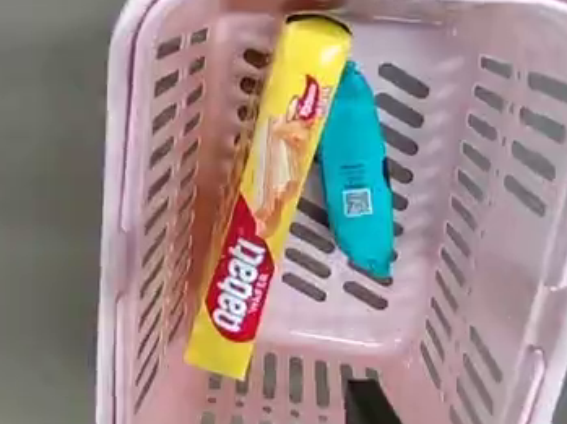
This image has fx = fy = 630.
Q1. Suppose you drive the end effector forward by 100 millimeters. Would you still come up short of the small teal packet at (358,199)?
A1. Yes

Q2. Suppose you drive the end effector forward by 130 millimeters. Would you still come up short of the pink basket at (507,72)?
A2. Yes

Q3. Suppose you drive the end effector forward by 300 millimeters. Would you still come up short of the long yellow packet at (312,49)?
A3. No

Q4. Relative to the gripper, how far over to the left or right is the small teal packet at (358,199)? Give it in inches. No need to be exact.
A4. Should be 4 inches to the right.

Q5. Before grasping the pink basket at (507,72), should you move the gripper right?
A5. Yes

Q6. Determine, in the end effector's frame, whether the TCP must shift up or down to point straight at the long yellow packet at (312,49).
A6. The gripper should go up.

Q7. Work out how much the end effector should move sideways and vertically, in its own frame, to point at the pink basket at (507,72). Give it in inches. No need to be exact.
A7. Shift 6 inches to the right and 3 inches up.

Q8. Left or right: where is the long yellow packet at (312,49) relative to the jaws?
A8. For the long yellow packet at (312,49), it's right.

